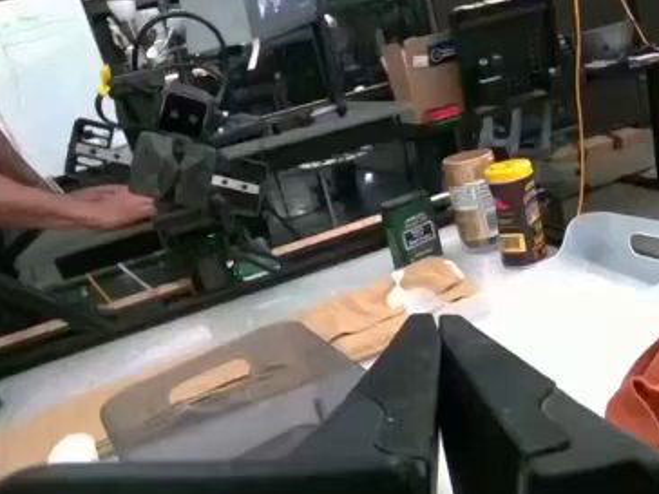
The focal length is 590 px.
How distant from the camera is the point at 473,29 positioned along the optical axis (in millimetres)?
2267

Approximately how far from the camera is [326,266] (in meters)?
0.783

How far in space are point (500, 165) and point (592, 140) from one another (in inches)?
155.63

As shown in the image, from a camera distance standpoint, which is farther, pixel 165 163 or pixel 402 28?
pixel 402 28

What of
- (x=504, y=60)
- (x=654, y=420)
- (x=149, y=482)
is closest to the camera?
(x=149, y=482)

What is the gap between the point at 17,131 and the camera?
121.85 inches

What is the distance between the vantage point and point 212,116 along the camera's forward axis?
0.616 metres

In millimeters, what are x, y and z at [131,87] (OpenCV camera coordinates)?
(-205, -167, 632)

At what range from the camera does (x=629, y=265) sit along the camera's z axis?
1.712 feet

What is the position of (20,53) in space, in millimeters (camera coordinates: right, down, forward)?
(-1518, -962, 3039)

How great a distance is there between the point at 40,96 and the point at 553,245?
3.070 meters

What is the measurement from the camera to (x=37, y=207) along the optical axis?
0.814 metres

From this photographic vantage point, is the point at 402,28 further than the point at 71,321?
Yes

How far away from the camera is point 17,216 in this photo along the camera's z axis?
0.812 metres

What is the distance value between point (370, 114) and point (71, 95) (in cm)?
245.2

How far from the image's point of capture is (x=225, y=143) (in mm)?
1200

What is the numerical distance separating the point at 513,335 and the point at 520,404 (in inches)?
17.23

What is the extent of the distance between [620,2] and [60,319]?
3505 millimetres

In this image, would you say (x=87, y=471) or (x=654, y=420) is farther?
(x=654, y=420)

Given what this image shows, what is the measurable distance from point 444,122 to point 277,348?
6.646 ft

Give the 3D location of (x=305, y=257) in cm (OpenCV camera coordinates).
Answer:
(-3.1, 1.5, 82.2)

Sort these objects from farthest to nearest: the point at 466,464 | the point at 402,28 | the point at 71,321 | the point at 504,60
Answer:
1. the point at 402,28
2. the point at 504,60
3. the point at 71,321
4. the point at 466,464

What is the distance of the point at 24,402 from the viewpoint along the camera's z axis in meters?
0.637
